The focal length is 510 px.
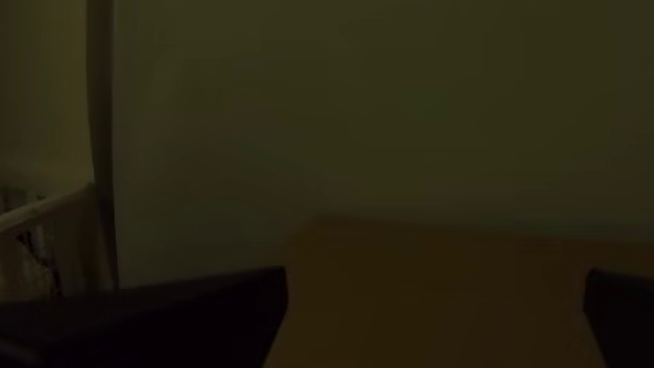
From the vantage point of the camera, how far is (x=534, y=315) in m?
0.34

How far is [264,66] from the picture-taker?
0.63 meters

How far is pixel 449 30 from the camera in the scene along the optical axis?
0.54 meters

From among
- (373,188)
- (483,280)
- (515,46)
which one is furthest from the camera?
(373,188)

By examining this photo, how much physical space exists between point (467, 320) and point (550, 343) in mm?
64

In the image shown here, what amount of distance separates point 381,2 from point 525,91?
19.5 centimetres

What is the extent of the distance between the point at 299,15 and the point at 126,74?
303 millimetres

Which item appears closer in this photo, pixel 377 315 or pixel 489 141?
pixel 377 315

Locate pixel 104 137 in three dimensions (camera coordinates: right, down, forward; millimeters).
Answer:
(-369, -70, 775)

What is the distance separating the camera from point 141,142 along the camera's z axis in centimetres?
73.9

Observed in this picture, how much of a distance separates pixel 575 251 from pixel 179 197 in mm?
541

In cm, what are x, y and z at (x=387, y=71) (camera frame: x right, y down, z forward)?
(6.9, -13.1, 57.5)

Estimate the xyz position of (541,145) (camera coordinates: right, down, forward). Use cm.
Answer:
(24.0, -4.2, 53.4)

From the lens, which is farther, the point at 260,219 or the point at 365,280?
the point at 260,219

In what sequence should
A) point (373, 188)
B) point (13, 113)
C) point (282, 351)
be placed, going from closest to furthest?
point (282, 351) < point (373, 188) < point (13, 113)

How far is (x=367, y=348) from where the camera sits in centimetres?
32.5

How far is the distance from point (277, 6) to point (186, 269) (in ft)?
1.36

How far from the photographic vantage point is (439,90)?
560 millimetres

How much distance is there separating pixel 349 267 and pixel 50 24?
675 millimetres

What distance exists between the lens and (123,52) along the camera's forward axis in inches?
28.03

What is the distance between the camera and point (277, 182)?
2.173 ft

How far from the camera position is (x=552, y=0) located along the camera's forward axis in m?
0.49

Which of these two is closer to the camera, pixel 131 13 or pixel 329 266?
pixel 329 266
